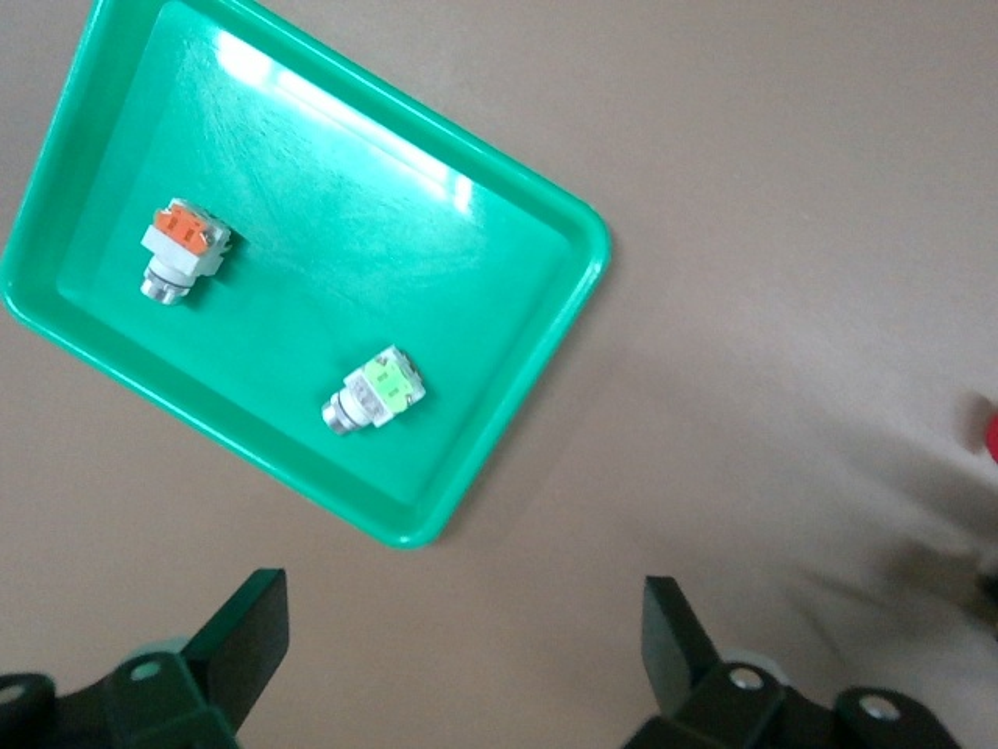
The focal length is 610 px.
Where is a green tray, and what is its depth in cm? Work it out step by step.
Position in the image: (390, 230)
Endpoints: (58, 112), (523, 398)
Apparent size = sqrt((523 - 58)^2 + (398 - 112)^2) = 546 px
True size: about 33.3 cm
Distance from the camera = focal length * true size / apparent size = 610 * 33.3 / 546 = 37.2 cm
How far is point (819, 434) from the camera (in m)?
0.387
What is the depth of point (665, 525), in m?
0.410
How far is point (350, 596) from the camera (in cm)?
44.3
